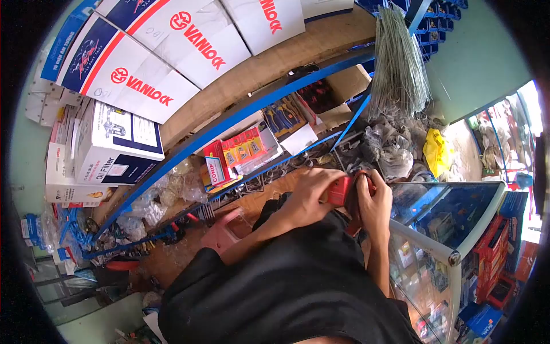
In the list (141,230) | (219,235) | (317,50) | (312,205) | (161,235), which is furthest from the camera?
(161,235)

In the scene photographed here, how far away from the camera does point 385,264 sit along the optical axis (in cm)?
29.2

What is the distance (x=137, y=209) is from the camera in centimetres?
77.0

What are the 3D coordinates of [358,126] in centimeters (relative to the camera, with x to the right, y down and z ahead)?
(63.3, -38.4, 124.5)

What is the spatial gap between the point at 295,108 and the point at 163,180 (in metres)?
0.708

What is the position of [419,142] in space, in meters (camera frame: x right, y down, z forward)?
(1.208, -0.283, 1.132)

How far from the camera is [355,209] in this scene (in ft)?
1.003

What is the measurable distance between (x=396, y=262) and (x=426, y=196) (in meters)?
0.520

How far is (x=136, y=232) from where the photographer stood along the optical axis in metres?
0.781

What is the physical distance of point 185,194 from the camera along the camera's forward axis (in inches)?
29.85

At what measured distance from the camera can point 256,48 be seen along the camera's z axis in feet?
0.714

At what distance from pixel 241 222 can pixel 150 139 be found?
1.378 m

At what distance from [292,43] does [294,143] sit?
50.3cm

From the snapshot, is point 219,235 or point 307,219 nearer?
point 307,219

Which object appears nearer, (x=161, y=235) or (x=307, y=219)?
(x=307, y=219)

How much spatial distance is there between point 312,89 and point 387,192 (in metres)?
0.541

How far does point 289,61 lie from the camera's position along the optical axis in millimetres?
223

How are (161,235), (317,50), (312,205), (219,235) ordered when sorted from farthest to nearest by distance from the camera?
(161,235), (219,235), (312,205), (317,50)

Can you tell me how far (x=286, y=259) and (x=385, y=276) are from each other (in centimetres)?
24.5

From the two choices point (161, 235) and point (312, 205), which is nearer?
point (312, 205)

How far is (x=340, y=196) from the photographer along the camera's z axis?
314 mm

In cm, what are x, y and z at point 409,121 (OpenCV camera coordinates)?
(113.5, -46.7, 116.0)

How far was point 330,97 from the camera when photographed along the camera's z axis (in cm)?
66.3
